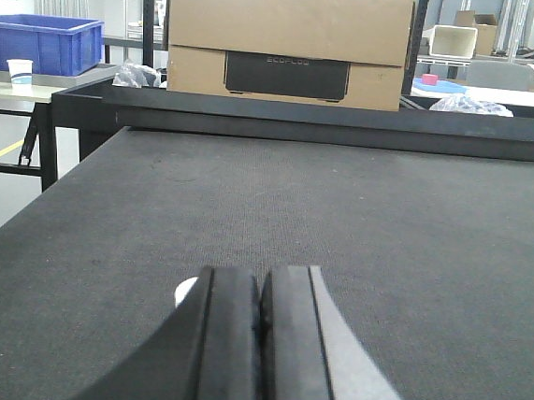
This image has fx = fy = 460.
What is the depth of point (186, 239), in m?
0.483
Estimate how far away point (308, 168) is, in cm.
75.5
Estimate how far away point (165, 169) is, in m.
0.697
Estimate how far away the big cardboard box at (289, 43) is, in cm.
89.1
